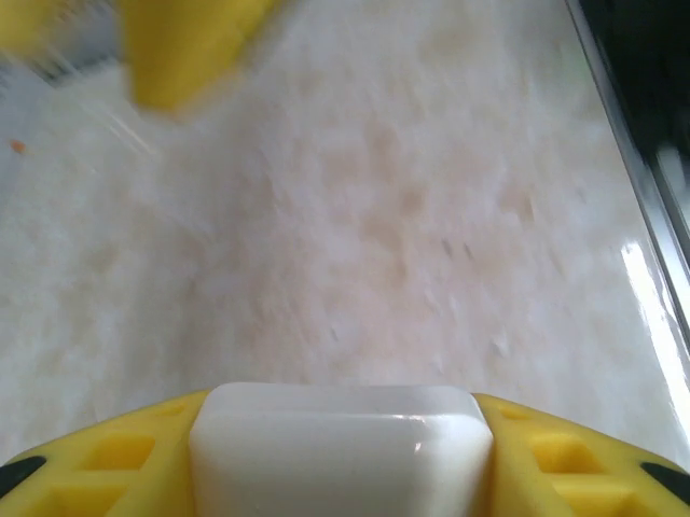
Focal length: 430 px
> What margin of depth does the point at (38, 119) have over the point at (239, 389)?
0.551 metres
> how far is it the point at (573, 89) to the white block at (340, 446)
0.363 metres
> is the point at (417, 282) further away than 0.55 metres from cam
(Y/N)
N
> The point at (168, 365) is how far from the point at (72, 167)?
0.336 metres
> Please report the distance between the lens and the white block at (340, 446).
0.065 metres
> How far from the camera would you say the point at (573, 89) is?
0.331 metres
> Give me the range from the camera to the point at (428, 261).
0.315 metres
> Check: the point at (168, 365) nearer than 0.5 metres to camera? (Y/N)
Y
